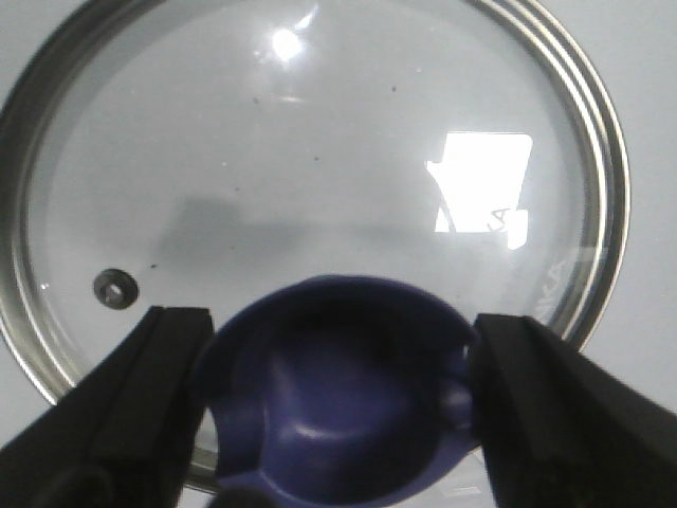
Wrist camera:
What is the depth value of the lid at <317, 169>?
A) 0.138 m
B) 0.064 m

A) 0.138 m

What is the depth value of the spot at pixel <22, 122>?
A) 0.170 m
B) 0.119 m
C) 0.058 m
D) 0.083 m

B) 0.119 m

What is the depth value of the spot at pixel <332, 429>?
A) 0.031 m
B) 0.059 m
C) 0.111 m

C) 0.111 m

What is the depth value of the spot at pixel <248, 249>?
A) 0.539 m
B) 0.281 m
C) 0.146 m
D) 0.076 m

C) 0.146 m

What is the depth value of the spot at pixel <501, 417>?
A) 0.090 m
B) 0.061 m

A) 0.090 m

What is the depth value of the spot at pixel <531, 195>?
A) 0.082 m
B) 0.024 m
C) 0.150 m
D) 0.045 m

C) 0.150 m

